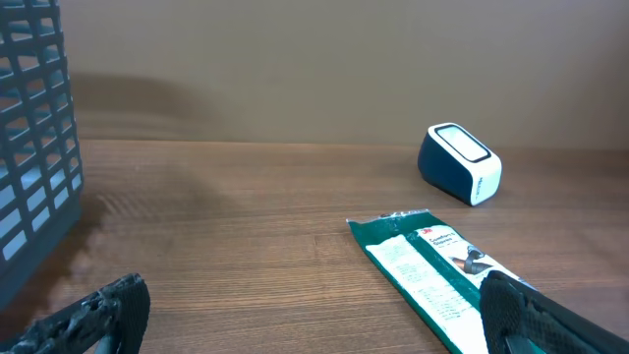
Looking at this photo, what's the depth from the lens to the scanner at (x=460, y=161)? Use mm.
About 470 mm from the camera.
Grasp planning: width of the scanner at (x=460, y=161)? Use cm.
Best guess: 13.6 cm.
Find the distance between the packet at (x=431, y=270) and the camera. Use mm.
I'd say 337 mm.
